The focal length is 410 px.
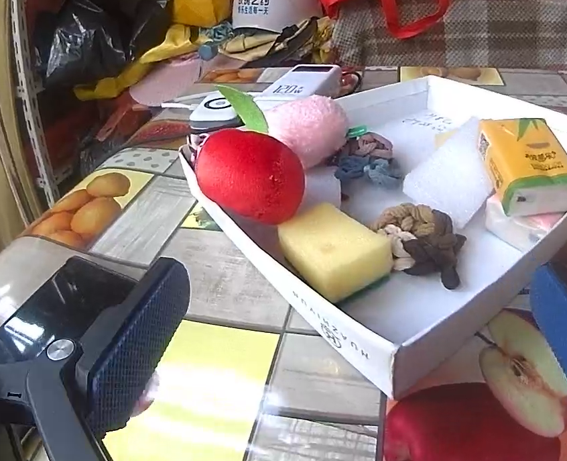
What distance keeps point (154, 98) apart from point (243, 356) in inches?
31.09

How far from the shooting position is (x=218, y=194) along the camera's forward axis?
231 mm

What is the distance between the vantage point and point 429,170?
0.26 metres

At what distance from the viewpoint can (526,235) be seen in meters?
0.22

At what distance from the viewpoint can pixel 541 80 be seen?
1.631 feet

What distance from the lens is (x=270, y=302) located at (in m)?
0.24

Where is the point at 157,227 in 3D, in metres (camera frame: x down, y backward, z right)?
(0.001, -0.311, -0.098)

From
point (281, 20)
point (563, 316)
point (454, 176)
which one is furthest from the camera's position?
point (281, 20)

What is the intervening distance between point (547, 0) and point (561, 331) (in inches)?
29.43

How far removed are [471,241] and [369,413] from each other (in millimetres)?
137

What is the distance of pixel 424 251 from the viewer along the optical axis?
0.22m

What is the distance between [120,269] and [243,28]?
0.72 meters

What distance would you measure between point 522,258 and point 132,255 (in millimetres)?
247

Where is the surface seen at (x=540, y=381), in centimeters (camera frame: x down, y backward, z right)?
(7.8, -16.0, 11.5)

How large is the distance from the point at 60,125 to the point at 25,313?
3.048 feet

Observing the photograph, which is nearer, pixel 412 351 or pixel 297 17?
pixel 412 351

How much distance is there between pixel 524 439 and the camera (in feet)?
0.46

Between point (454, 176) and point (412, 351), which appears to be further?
point (454, 176)

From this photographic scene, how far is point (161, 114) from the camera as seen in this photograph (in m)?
0.52

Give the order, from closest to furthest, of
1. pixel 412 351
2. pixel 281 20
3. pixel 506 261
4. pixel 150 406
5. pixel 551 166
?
pixel 412 351, pixel 150 406, pixel 551 166, pixel 506 261, pixel 281 20

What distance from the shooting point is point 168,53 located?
85.2cm

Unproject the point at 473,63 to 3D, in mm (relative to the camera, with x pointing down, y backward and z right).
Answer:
(-304, -661, 349)

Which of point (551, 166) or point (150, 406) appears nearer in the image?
point (150, 406)
